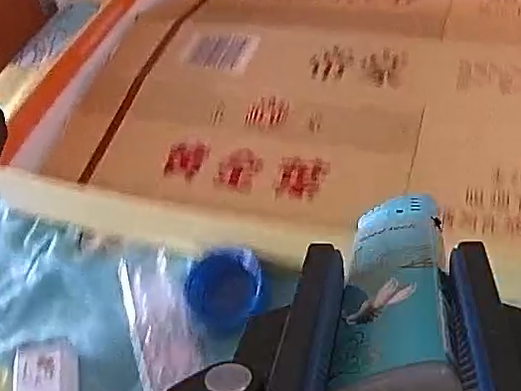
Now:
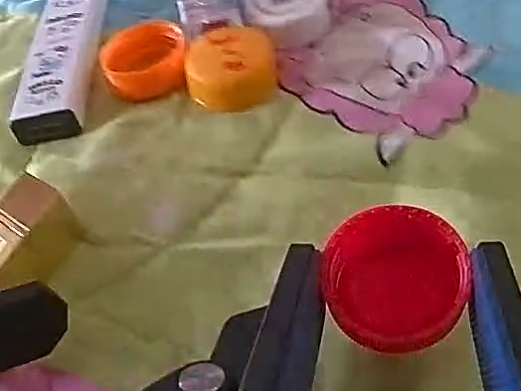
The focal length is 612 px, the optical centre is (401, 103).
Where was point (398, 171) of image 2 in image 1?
out of view
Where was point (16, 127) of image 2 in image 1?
out of view
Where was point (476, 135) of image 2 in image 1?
out of view
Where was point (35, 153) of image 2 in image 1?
out of view
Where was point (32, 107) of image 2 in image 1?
out of view
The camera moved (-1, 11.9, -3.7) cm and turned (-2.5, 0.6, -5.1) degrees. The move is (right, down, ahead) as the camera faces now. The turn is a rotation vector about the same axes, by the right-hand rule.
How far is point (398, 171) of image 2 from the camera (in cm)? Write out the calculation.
In image 1: out of view, so can't triangulate
Depth ~ 17.0 cm
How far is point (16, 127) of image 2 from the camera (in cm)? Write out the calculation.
In image 1: out of view, so can't triangulate
Depth ~ 17.3 cm
